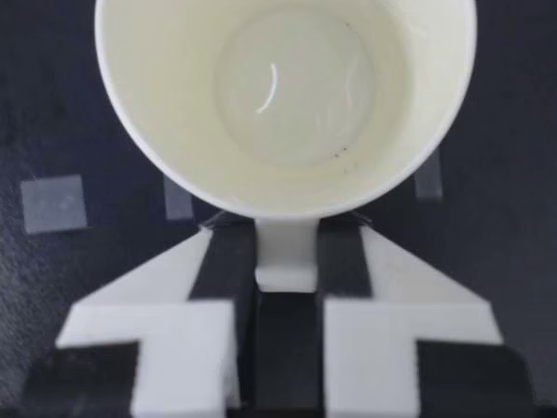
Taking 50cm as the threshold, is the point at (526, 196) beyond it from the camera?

no

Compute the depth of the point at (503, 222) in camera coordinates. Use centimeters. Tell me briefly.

Looking through the camera, the point at (503, 222) is about 21.2cm away.

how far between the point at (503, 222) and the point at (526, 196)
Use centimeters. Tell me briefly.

The distance of the point at (503, 222) from the point at (526, 196) is about 1.2cm.

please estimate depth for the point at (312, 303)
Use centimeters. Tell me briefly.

The z-distance from the camera to the point at (312, 303) is 21.7cm.

